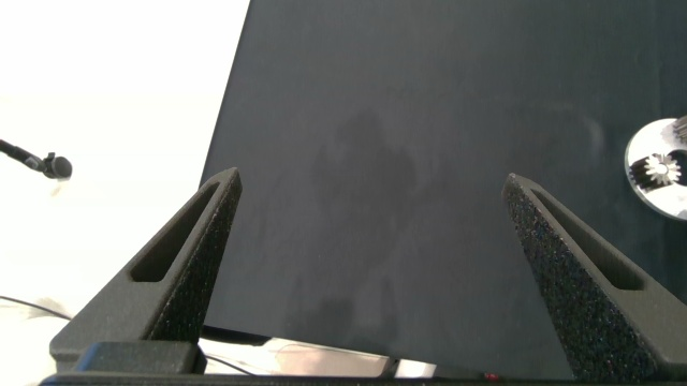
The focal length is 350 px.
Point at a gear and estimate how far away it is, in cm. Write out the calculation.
Pixel: (655, 171)
Edges: (650, 155), (660, 187)
Span in pixels = sqrt((660 - 650)^2 + (187 - 155)^2) = 34 px
Physical span ≈ 4.0 cm
Depth = focal length * physical span / span in pixels = 350 * 4.0 / 34 = 41.2 cm
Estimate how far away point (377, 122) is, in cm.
47.0
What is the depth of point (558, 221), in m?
0.101
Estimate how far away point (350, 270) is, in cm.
42.5
